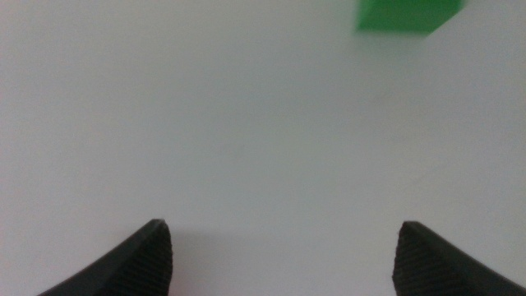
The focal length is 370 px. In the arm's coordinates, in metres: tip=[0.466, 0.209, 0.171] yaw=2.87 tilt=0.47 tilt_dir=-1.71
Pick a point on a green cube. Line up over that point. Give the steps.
Green cube: at (408, 17)
Where the gripper would land: (285, 218)
Error right in the picture ≈ 0.080 m
Error up in the picture ≈ 0.128 m
Picture right, in the arm's axes = (cos(yaw), sin(yaw)) = (cos(2.87), sin(2.87)) = (-0.963, 0.268)
Picture up, in the arm's axes = (-sin(yaw), cos(yaw)) = (-0.268, -0.963)
Move = error right × picture right + error up × picture up = 0.080 × (-0.963, 0.268) + 0.128 × (-0.268, -0.963) = (-0.111, -0.102) m
Goal = tip + move = (0.466, 0.209) + (-0.111, -0.102) = (0.355, 0.107) m
Distance to move = √((-0.111)² + (-0.102)²) = 0.151 m
Lined up to begin with (within 0.02 m)? 0.151 ≥ 0.02, so no
